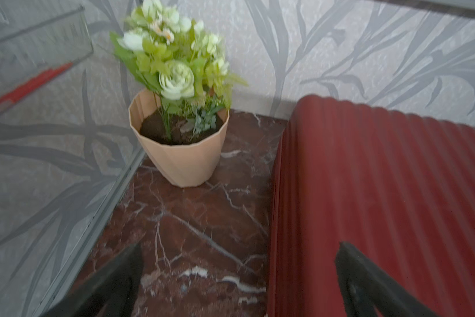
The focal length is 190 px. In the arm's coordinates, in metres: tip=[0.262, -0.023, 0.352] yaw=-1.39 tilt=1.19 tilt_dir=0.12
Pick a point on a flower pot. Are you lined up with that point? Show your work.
Flower pot: pixel (186, 163)
Spot straight below the gripper: (214, 304)
Offset right in the image ~ -0.073 m
Offset up in the image ~ 0.196 m
Image right, in the arm's axes = (cos(yaw), sin(yaw)) = (cos(-1.39), sin(-1.39)) = (0.180, -0.984)
Image up, in the arm's axes = (-sin(yaw), cos(yaw)) = (0.984, 0.180)
Move = offset right * image right + offset up * image up = -0.073 * (0.180, -0.984) + 0.196 * (0.984, 0.180) = (0.180, 0.107) m
Goal = tip + move = (0.262, -0.023) + (0.180, 0.107) = (0.442, 0.084) m
Distance to move = sqrt(0.180**2 + 0.107**2) = 0.209 m
Lined up (within 0.02 m)? 0.209 >= 0.02, so no
